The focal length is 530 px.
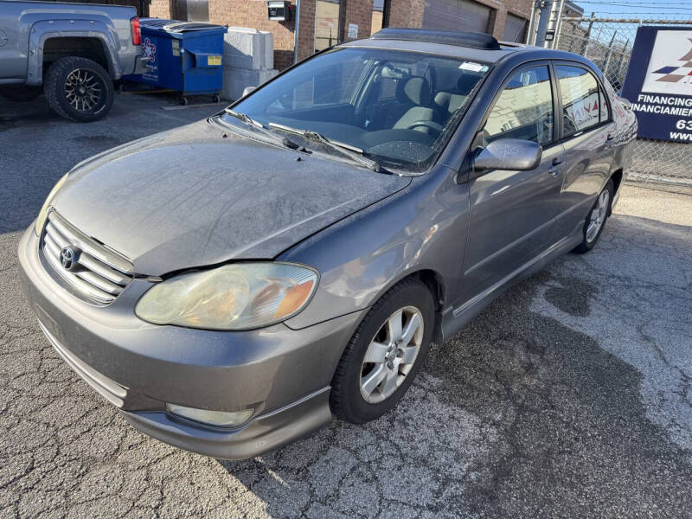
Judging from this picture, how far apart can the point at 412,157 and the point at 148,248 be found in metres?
1.29

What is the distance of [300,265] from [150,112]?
786 centimetres

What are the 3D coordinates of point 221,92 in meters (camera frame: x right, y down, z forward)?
(-2.54, -3.41, 10.80)

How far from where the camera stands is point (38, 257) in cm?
231

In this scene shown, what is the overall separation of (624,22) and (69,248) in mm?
8002

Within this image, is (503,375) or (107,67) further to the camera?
(107,67)

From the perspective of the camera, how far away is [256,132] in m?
2.95

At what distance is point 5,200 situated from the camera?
4.64 metres

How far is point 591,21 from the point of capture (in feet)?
25.2

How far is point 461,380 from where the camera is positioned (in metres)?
2.84

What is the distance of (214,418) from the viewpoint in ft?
6.07

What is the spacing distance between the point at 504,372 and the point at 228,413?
1.71 m

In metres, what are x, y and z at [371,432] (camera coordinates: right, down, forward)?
(0.12, 0.79, 2.42)

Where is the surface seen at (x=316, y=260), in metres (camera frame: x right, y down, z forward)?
(-0.11, 0.00, 1.90)

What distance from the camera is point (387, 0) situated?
12883 millimetres

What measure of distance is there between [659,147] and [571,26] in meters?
3.15

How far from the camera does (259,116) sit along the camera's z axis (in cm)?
317

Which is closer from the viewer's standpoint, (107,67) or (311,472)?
(311,472)

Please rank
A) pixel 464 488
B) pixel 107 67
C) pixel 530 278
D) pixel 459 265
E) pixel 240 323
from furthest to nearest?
pixel 107 67 > pixel 530 278 > pixel 459 265 > pixel 464 488 > pixel 240 323

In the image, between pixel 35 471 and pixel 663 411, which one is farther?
pixel 663 411

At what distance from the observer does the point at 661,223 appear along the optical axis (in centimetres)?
586

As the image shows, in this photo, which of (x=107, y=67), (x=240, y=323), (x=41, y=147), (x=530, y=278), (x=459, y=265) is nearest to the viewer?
(x=240, y=323)

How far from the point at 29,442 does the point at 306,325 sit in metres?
1.33
